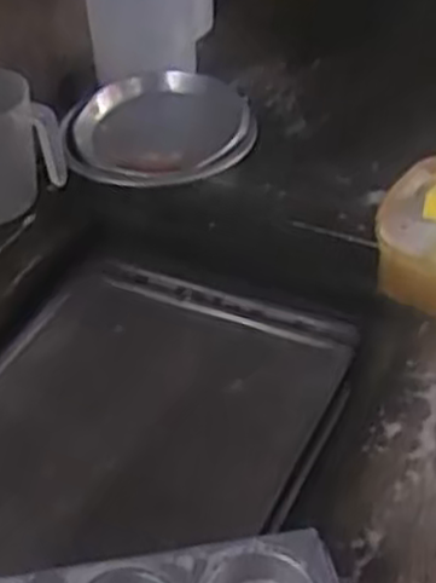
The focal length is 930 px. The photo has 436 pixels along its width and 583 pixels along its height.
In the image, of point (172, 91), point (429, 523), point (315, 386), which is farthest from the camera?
point (172, 91)

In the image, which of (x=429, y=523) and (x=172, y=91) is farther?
(x=172, y=91)

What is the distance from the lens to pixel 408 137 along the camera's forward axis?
3.973 feet

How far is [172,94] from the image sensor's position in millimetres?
1151

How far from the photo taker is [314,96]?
1.220 m

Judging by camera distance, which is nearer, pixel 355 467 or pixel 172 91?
pixel 355 467

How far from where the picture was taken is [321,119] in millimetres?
1161

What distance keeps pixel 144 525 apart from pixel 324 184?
43.9 cm

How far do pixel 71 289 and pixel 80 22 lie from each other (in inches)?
15.04

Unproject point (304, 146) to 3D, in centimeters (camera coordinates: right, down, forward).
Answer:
(10.4, -17.3, 111.5)

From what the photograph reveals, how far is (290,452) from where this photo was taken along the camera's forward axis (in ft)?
2.810

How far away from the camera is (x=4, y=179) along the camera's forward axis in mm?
996

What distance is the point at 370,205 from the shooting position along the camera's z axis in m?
1.005

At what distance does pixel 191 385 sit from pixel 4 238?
0.266 m

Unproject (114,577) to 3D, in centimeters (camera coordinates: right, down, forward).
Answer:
(-6.2, 16.8, 56.4)

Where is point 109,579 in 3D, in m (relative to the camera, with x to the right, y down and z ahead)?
(-0.065, 0.169, 0.563)

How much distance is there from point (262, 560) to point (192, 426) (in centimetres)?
34.9

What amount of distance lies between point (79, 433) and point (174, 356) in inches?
5.09

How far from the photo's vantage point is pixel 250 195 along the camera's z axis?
102.3 centimetres

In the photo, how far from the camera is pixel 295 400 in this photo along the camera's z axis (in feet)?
2.931

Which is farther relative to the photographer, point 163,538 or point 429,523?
point 163,538

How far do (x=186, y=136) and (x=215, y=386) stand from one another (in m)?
0.326

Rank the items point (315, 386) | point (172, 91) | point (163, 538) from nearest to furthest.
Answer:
point (163, 538)
point (315, 386)
point (172, 91)
